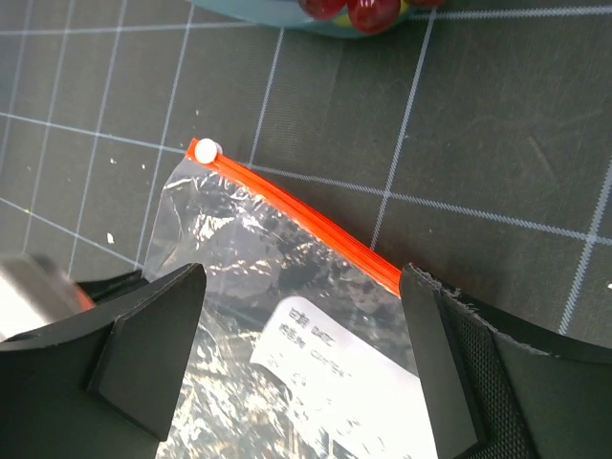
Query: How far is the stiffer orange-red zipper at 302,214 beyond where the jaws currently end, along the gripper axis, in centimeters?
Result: 5.8 cm
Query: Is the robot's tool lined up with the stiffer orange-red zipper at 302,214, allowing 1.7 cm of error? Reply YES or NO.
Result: NO
